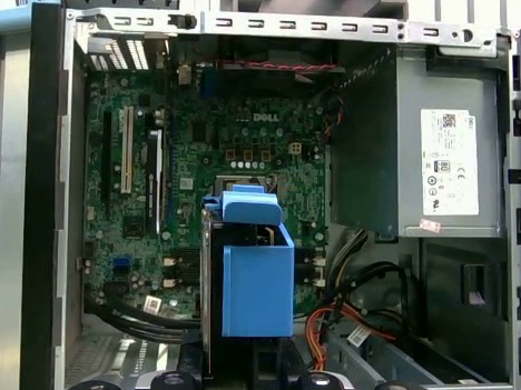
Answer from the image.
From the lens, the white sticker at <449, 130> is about 12.7 inches away.
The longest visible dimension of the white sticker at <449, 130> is 3.0 inches.
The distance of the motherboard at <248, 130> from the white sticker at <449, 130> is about 7.5 inches.
